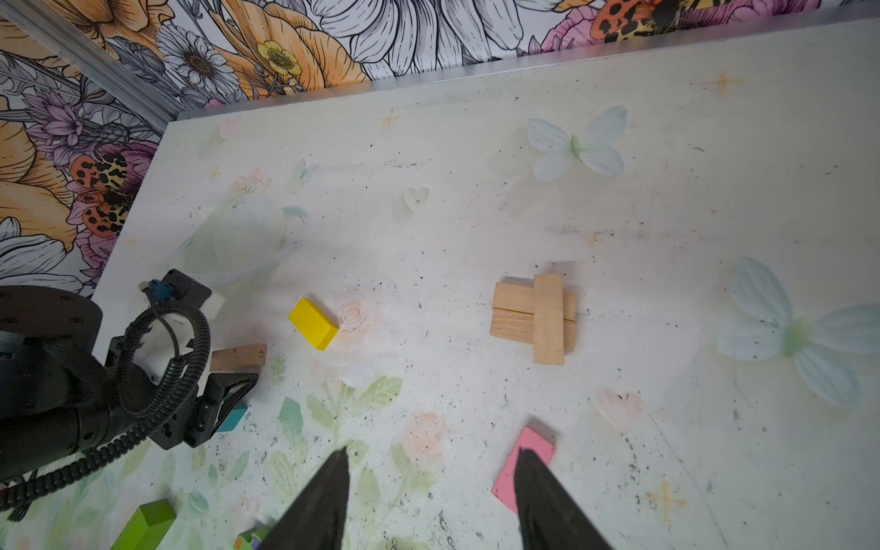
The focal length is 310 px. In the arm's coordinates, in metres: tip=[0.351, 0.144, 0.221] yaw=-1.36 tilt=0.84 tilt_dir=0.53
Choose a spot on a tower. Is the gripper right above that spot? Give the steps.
Tower: at (536, 316)
Where the gripper would land: (502, 421)
Error right in the picture ≈ 0.038 m
Error up in the picture ≈ 0.083 m
Picture right, in the arm's axes = (cos(yaw), sin(yaw)) = (cos(-1.36), sin(-1.36)) = (0.209, -0.978)
Picture up, in the arm's axes = (-sin(yaw), cos(yaw)) = (0.978, 0.209)
Move = error right × picture right + error up × picture up = 0.038 × (0.209, -0.978) + 0.083 × (0.978, 0.209) = (0.089, -0.020) m
New position = tip + move = (0.351, 0.144) + (0.089, -0.020) = (0.440, 0.124) m
Distance to move = √(0.089² + (-0.020)²) = 0.091 m
Lined up (within 0.02 m)? 0.091 ≥ 0.02, so no
